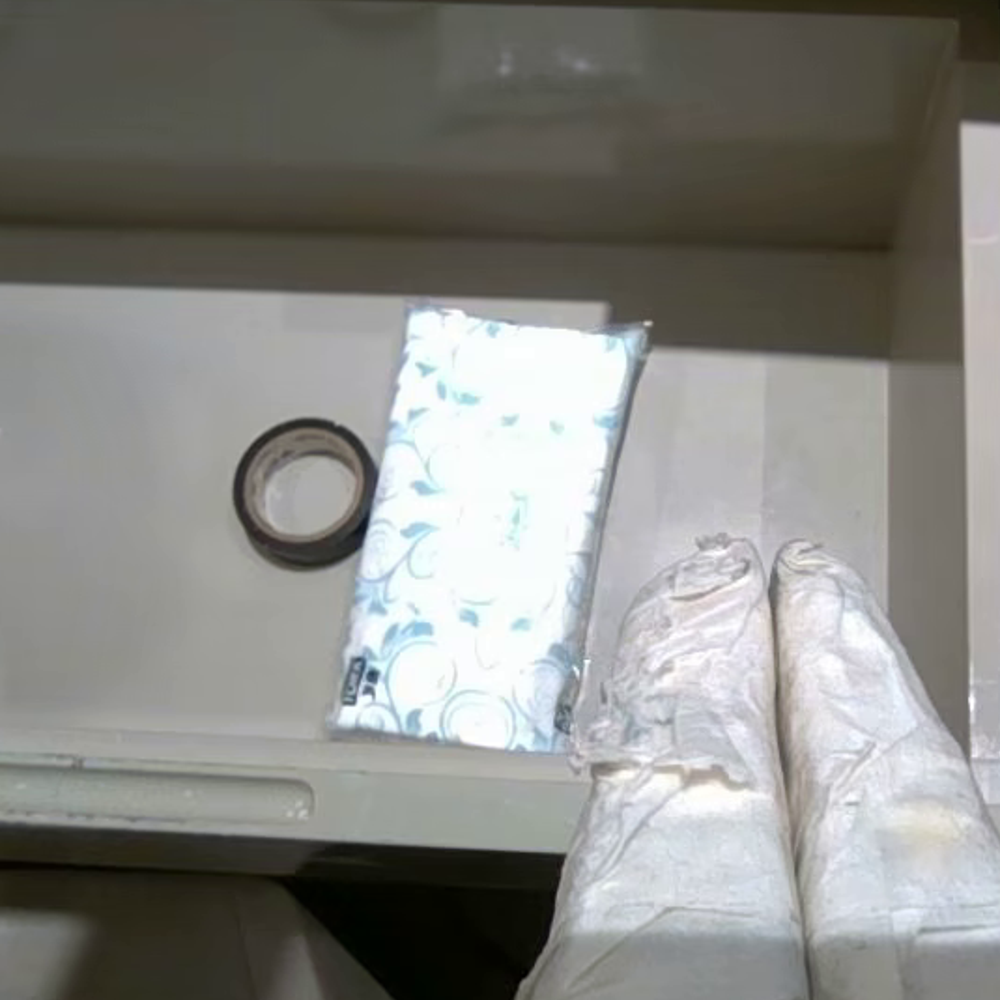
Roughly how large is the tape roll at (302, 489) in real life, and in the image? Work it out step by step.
True size: about 6.9 cm
Opposite edges: (285, 565), (319, 419)
Size in pixels = sqrt((319 - 285)^2 + (565 - 419)^2) = 150 px
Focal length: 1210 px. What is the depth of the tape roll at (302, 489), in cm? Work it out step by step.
Depth = focal length * true size / size in pixels = 1210 * 6.9 / 150 = 55.7 cm
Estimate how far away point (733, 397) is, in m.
0.563
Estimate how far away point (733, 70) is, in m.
0.460
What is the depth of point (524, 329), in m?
0.536
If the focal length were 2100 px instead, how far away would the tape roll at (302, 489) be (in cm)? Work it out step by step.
Depth = focal length * true size / size in pixels = 2100 * 6.9 / 150 = 96.6 cm
